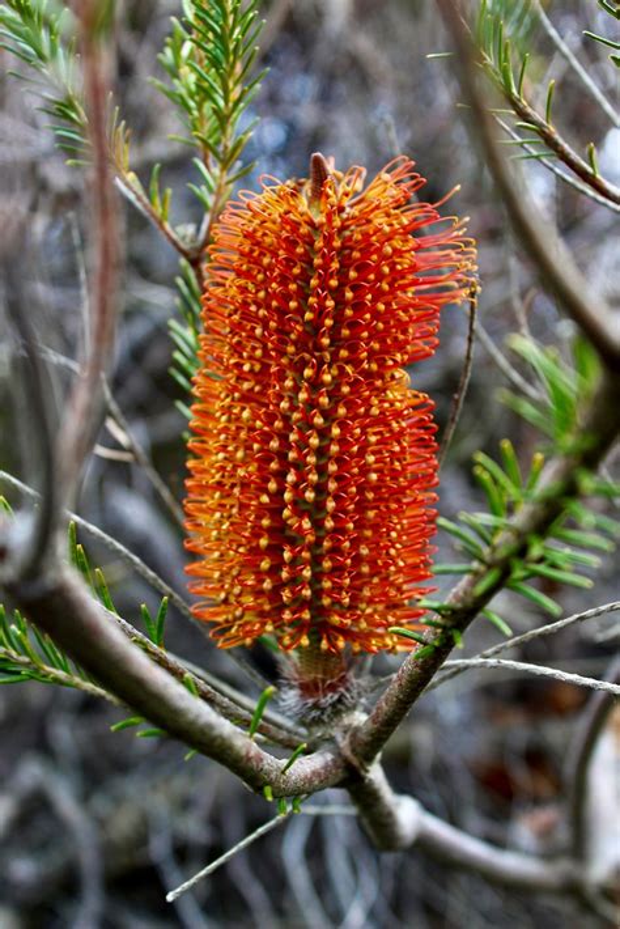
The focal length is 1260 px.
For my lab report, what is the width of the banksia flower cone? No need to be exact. The real-world width of the banksia flower cone is close to 7 centimetres.
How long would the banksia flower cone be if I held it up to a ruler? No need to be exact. Lengthwise, the banksia flower cone comes in at around 14 centimetres.
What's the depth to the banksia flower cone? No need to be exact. From the viewpoint of this photo, the banksia flower cone is 36 centimetres away.
